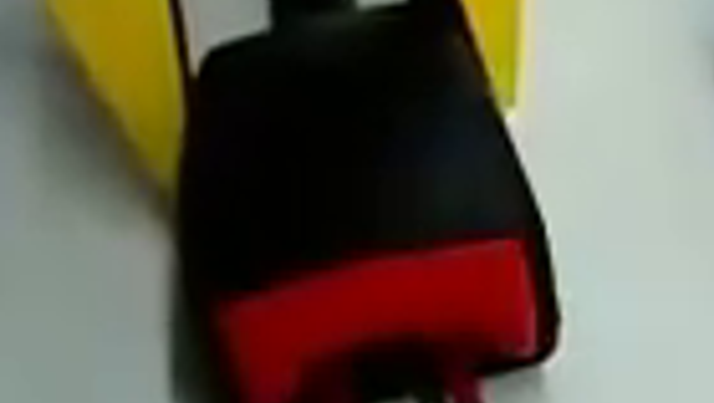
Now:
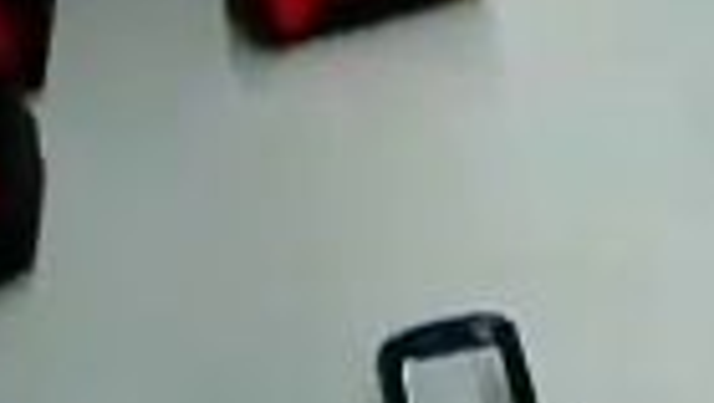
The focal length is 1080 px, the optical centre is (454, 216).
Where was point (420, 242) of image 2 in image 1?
out of view
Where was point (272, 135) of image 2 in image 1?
out of view
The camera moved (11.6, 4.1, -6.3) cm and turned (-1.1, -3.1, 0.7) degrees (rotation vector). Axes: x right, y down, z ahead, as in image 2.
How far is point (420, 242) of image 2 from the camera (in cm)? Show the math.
Same point in image 1: out of view, so can't triangulate
Depth by eye ≈ 18.3 cm
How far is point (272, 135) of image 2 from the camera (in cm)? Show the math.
Same point in image 1: out of view, so can't triangulate
Depth by eye ≈ 20.7 cm
